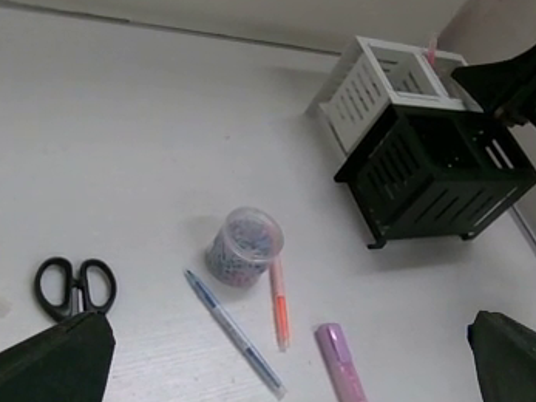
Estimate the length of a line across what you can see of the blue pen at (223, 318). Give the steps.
True size: about 14.5 cm
Edges: (186, 270), (283, 395)
Apparent size = sqrt((283 - 186)^2 + (395 - 270)^2) = 158 px
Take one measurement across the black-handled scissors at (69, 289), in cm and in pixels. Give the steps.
True size: about 6.4 cm
Edges: (34, 289), (116, 289)
Apparent size = 116 - 34 = 82 px
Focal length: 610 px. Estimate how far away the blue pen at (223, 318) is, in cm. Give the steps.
Distance = focal length * true size / apparent size = 610 * 14.5 / 158 = 56.0 cm
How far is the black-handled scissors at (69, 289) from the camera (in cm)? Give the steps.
Distance = focal length * true size / apparent size = 610 * 6.4 / 82 = 47.6 cm
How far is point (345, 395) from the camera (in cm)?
56.8
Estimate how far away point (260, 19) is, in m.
0.831
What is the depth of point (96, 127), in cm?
60.9
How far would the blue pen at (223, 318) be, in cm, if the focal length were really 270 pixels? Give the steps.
Distance = focal length * true size / apparent size = 270 * 14.5 / 158 = 24.8 cm
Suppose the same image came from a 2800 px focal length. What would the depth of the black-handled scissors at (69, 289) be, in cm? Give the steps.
Distance = focal length * true size / apparent size = 2800 * 6.4 / 82 = 218.5 cm
